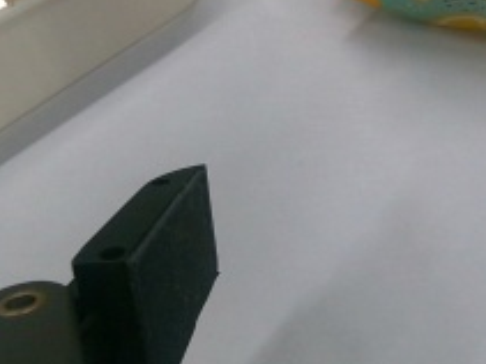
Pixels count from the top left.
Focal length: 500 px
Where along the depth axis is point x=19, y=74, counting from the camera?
~18.8 centimeters

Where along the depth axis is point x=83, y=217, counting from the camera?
~17.4 centimeters

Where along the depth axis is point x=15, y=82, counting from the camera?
~18.8 centimeters

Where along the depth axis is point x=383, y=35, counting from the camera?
~20.6 centimeters

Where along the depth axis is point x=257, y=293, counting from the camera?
~14.9 centimeters

